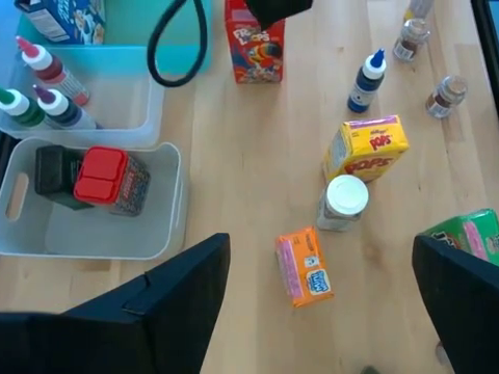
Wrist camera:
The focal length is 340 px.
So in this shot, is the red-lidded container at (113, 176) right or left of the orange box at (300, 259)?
Left
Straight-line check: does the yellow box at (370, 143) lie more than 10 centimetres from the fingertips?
Yes
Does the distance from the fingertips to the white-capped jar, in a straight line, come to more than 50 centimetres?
No
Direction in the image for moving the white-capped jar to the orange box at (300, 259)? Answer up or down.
Down
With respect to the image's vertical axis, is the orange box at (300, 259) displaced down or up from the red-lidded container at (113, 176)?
Down
